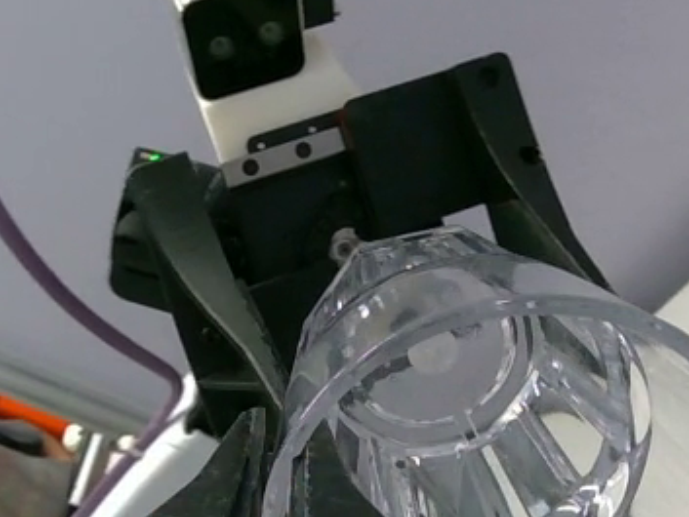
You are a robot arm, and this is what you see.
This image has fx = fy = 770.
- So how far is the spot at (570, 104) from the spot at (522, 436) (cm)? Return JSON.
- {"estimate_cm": 52.3}
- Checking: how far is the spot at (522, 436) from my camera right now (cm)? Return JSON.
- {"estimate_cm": 16.2}
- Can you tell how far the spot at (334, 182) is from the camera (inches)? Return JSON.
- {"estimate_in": 11.4}
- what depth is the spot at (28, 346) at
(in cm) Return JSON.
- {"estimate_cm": 76.7}
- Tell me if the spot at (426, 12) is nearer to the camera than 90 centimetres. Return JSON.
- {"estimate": true}
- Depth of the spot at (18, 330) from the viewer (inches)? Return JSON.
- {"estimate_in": 29.8}
